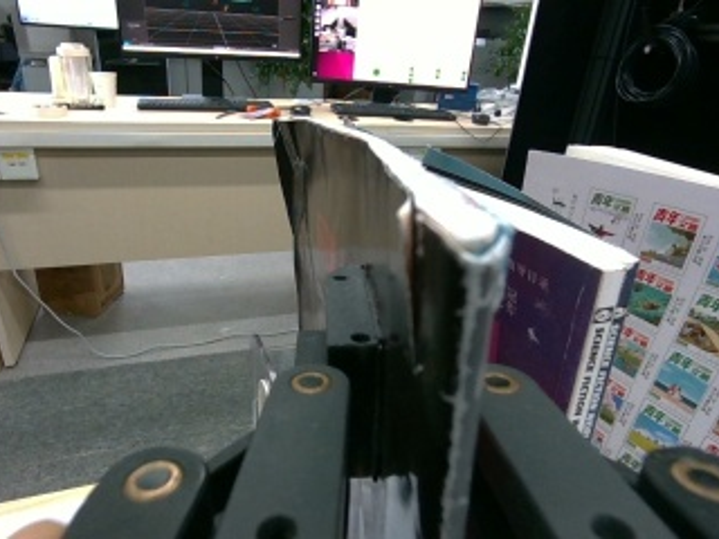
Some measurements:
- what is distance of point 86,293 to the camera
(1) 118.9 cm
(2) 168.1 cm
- 2
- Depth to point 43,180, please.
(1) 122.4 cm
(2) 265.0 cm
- 1
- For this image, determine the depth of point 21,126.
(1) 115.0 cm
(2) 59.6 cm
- 1
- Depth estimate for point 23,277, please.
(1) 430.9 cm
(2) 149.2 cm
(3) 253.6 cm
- 2
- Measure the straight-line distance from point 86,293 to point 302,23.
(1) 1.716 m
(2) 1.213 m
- 2
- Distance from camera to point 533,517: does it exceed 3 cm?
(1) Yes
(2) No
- 1
